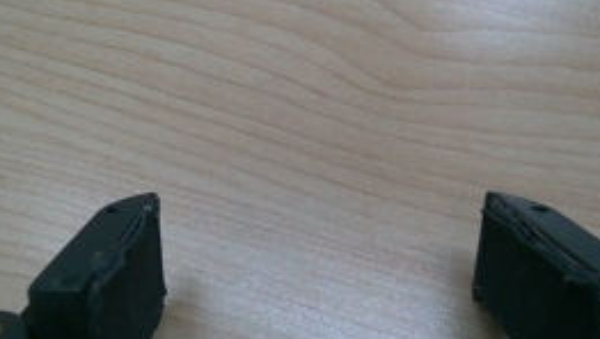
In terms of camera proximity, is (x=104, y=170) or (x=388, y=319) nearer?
(x=388, y=319)

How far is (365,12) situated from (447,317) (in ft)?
0.311

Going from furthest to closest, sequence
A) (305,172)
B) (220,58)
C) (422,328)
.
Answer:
(220,58) > (305,172) > (422,328)

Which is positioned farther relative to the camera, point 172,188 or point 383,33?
point 383,33

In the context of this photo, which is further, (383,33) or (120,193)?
(383,33)

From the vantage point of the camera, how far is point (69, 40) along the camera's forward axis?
6.04 inches

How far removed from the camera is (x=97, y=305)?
0.203ft

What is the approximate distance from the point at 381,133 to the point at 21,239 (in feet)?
0.305

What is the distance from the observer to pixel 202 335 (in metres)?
0.103

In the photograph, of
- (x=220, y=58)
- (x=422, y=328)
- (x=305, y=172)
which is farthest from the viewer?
(x=220, y=58)

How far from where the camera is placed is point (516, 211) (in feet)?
0.276

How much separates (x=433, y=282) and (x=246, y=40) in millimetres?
88

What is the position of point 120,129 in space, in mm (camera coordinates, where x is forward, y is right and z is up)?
(134, -49, 11)

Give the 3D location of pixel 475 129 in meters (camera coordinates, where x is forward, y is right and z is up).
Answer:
(0.132, 0.045, 0.010)

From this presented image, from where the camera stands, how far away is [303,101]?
0.137 meters

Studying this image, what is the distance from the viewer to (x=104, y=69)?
5.74 inches

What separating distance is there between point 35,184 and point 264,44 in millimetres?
75

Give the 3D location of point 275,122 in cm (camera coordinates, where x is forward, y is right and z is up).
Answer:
(13.4, -0.7, 1.2)

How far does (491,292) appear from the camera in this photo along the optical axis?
0.097 meters

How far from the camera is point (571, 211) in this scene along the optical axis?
0.389 feet

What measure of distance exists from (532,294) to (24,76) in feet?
0.472

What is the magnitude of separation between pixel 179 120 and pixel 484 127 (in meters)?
0.080

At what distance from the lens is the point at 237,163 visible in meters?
0.127
